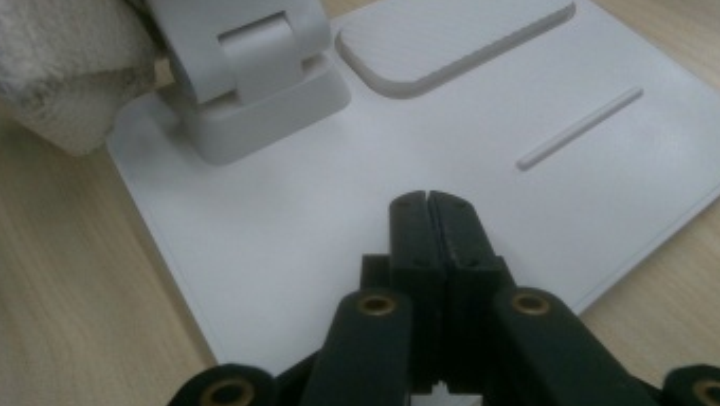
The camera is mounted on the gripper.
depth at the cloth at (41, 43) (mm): 98
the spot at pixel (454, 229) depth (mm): 86
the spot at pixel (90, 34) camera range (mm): 103
